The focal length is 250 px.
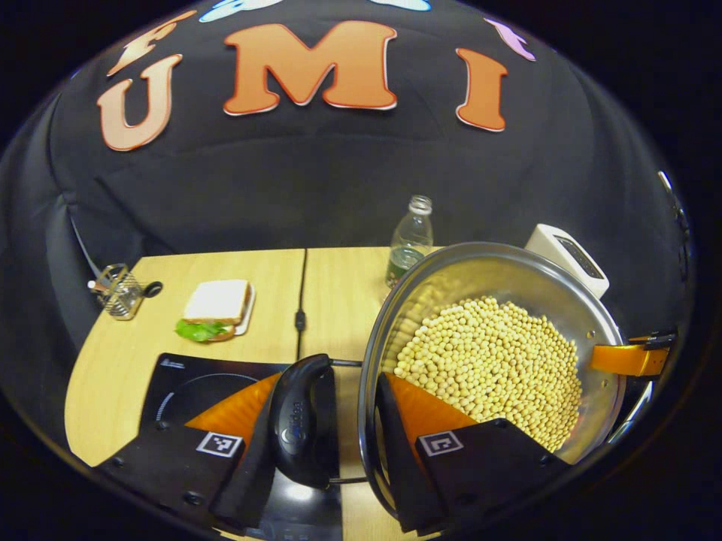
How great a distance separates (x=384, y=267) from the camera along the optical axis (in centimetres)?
48.7

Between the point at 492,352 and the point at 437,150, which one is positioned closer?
the point at 492,352

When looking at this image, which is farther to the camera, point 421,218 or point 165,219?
point 165,219

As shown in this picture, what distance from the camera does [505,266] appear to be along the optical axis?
18.3 cm

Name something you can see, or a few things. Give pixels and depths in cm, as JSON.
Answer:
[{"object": "side handle", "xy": [302, 421], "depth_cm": 8.5}]

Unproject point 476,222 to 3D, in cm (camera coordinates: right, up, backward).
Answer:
(31.3, 14.5, -58.2)

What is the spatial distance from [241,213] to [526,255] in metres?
0.547

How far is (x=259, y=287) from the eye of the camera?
420 millimetres

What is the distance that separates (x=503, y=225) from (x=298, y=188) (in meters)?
0.556

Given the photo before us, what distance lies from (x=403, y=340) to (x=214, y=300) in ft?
1.037

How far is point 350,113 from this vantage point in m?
0.377

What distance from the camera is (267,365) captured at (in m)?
0.260

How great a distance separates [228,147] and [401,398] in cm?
54.9

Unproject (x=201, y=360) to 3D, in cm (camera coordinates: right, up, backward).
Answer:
(-20.9, -13.8, -24.8)

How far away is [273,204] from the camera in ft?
1.619

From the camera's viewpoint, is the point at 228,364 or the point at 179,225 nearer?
the point at 228,364

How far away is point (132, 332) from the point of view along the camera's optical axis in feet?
0.941

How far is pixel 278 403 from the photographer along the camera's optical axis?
0.301 feet
